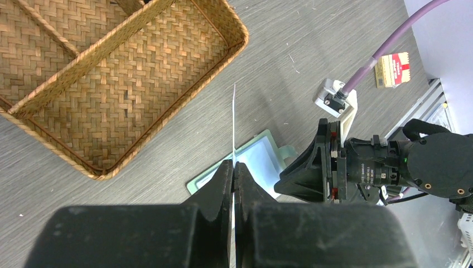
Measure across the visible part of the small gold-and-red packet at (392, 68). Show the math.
Real size ≈ 7.1 cm
Edges: (390, 54), (395, 86)
Apparent size = √((395 − 390)² + (86 − 54)²) = 32 px
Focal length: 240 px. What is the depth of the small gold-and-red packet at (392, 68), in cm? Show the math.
Depth = focal length × real size ÷ apparent size = 240 × 7.1 ÷ 32 = 53.2 cm
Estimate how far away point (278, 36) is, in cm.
40.7
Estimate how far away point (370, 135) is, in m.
0.525
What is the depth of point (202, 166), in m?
0.354
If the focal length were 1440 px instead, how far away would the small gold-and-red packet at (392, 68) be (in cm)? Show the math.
Depth = focal length × real size ÷ apparent size = 1440 × 7.1 ÷ 32 = 319.5 cm
